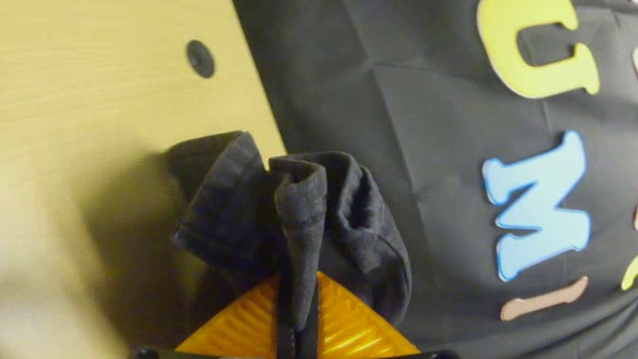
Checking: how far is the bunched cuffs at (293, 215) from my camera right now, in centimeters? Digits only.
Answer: 10.5
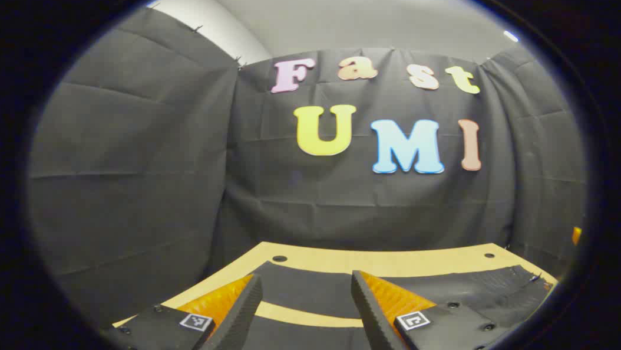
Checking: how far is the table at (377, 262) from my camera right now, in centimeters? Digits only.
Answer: 58.3
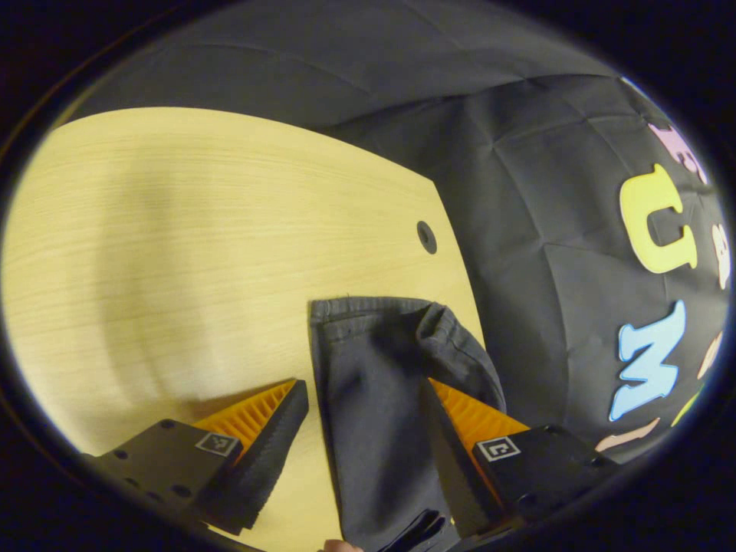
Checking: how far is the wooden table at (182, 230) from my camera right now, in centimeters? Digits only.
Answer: 11.6
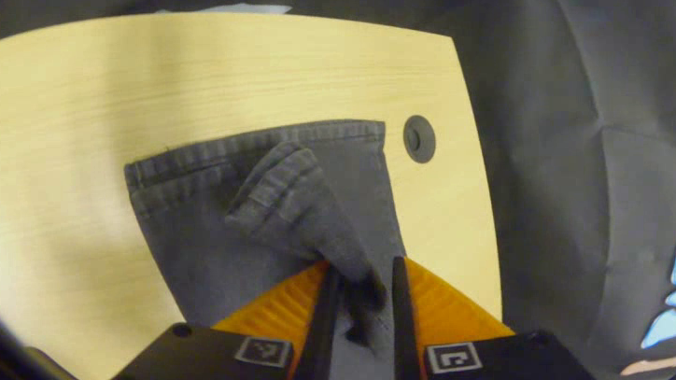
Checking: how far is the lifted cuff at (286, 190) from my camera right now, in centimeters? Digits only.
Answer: 17.3
